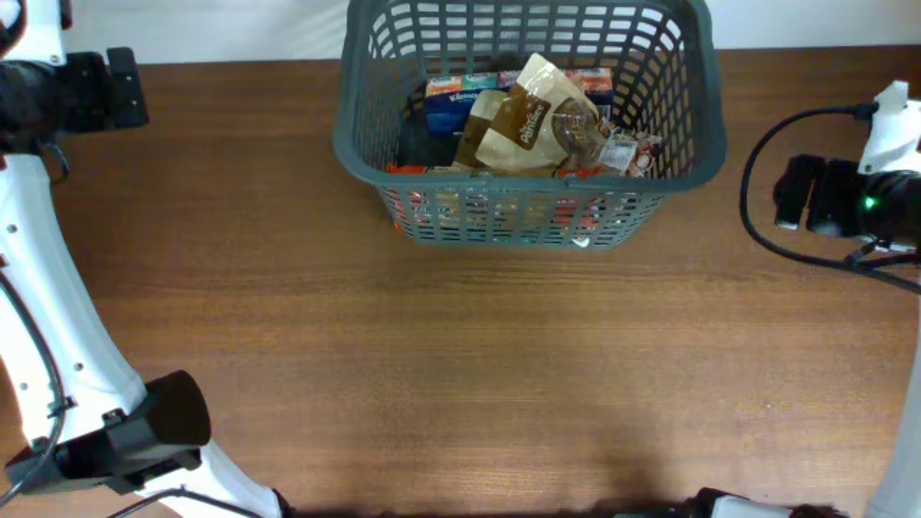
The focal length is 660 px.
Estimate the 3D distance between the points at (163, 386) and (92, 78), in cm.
27.4
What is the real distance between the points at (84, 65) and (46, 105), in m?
0.075
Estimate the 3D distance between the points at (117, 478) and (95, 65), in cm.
33.6
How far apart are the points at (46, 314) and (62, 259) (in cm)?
4.1
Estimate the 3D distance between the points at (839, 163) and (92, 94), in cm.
64.3
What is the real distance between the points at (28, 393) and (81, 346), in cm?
4.3
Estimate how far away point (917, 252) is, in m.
0.441
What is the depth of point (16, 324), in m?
0.405
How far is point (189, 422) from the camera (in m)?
0.491
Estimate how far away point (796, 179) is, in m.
0.591
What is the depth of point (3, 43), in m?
0.475
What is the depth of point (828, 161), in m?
0.567
